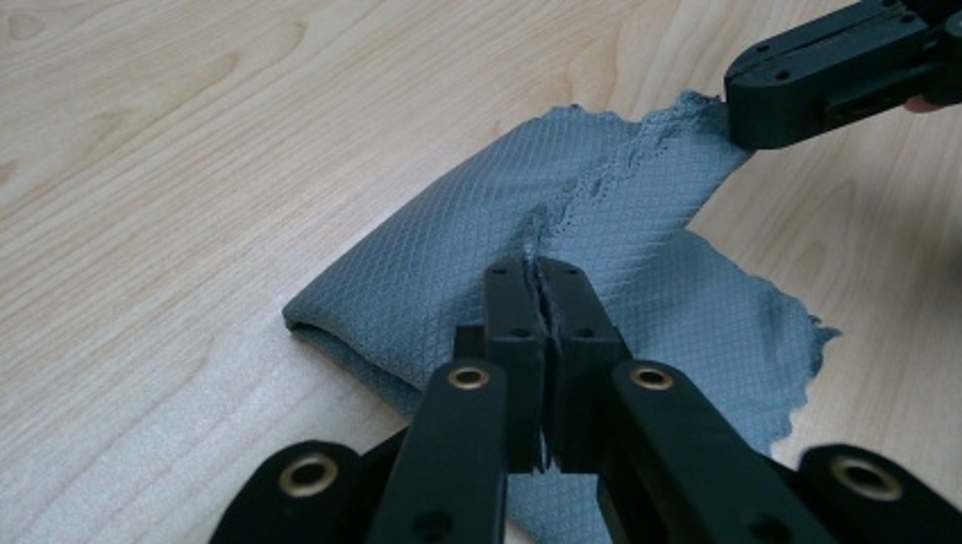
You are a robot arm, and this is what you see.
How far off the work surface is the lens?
0.141 metres
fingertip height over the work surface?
0.042 metres
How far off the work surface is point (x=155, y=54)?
0.000 metres
